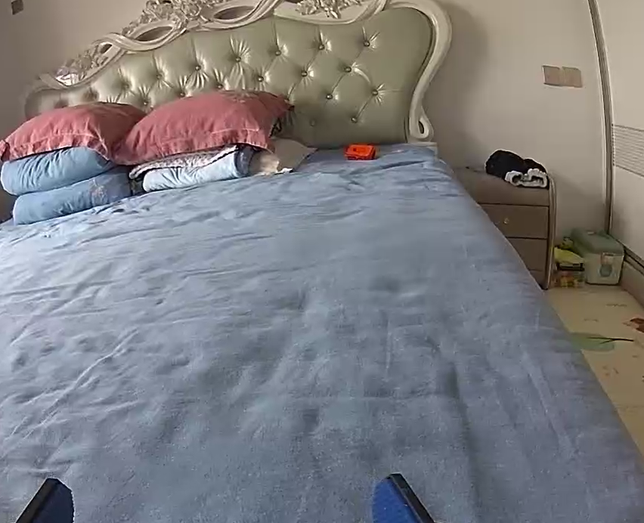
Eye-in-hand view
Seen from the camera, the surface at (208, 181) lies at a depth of 161.1 cm.
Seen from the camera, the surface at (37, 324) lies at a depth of 52.1 cm.
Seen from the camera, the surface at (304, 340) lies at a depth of 40.4 cm.
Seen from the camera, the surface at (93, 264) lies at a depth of 75.4 cm.
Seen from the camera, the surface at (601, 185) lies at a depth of 195.1 cm.
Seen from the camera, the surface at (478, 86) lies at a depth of 191.8 cm.
